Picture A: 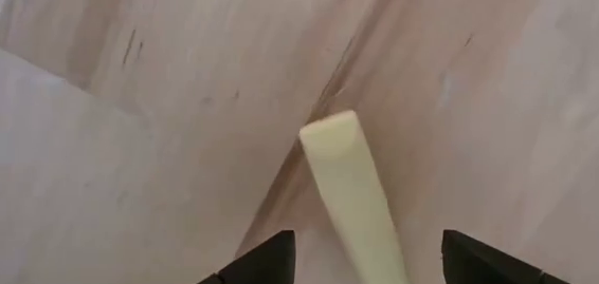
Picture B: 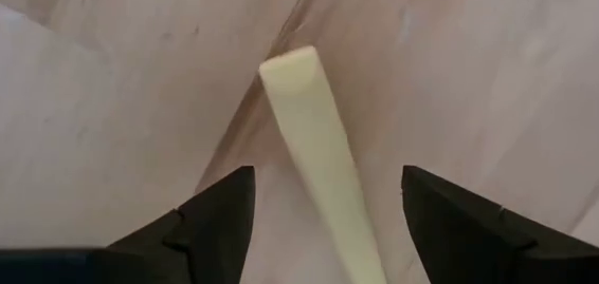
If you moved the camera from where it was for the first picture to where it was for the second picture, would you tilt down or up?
down
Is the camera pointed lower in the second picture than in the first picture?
yes
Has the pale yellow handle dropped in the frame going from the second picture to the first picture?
yes
